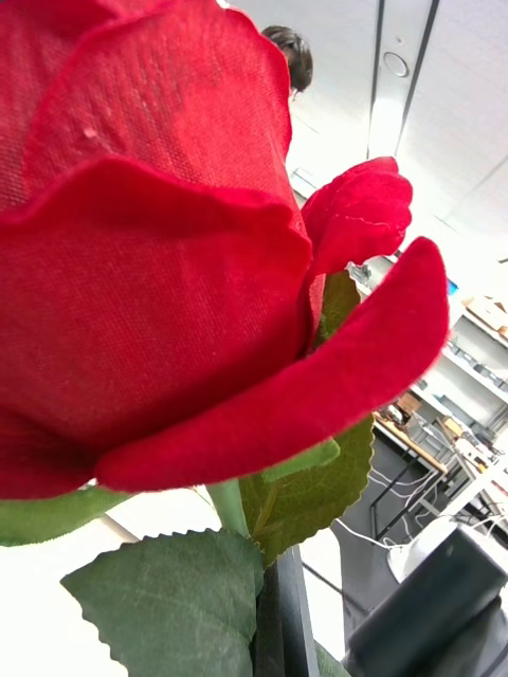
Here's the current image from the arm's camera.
farther of the spot at (469, 121) and the spot at (321, 535): the spot at (469, 121)
which farther the spot at (431, 517) vs the spot at (485, 289): the spot at (485, 289)
the spot at (396, 490) camera distance: 370 cm
the spot at (469, 121) / the spot at (321, 535) distance: 313 cm
the spot at (461, 329) compared to the spot at (358, 595), nearer: the spot at (358, 595)
3D dist the spot at (461, 329) to the spot at (485, 289): 48 cm
distance between the spot at (396, 490) and the spot at (358, 595): 168 cm
